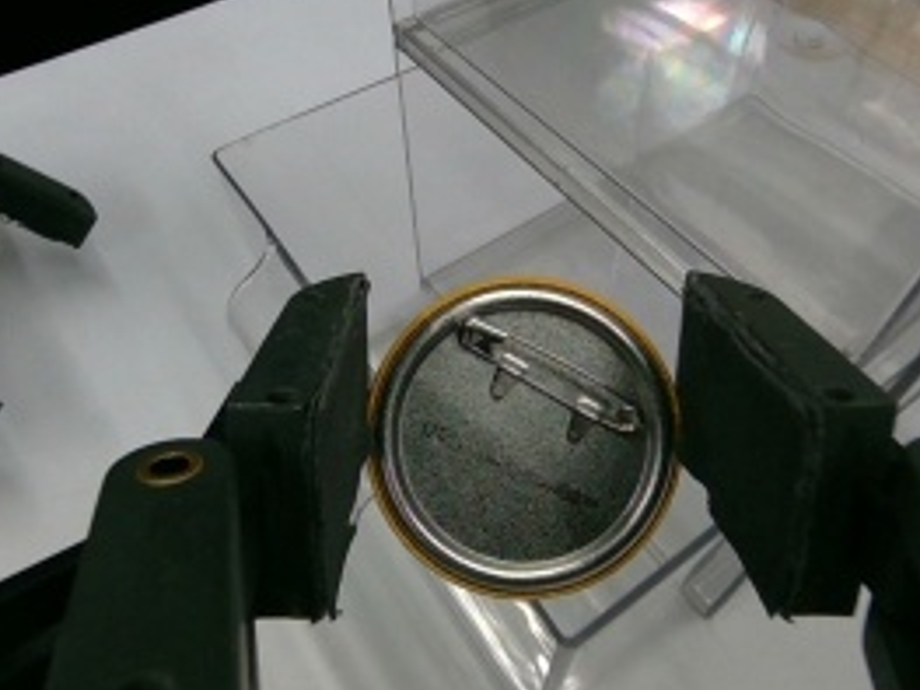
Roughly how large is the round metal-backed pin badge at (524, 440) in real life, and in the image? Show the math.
Physical size ≈ 3.8 cm
Endpoints: (524, 281), (524, 597)
Size in pixels = 597 - 281 = 316 px
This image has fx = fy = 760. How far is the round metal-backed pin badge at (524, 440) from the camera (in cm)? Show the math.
Depth = focal length * physical size / size in pixels = 760 * 3.8 / 316 = 9.1 cm
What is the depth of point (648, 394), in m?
0.093
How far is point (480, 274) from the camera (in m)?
0.295
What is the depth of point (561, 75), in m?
0.165
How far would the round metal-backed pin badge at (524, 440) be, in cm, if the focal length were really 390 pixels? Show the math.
Depth = focal length * physical size / size in pixels = 390 * 3.8 / 316 = 4.7 cm
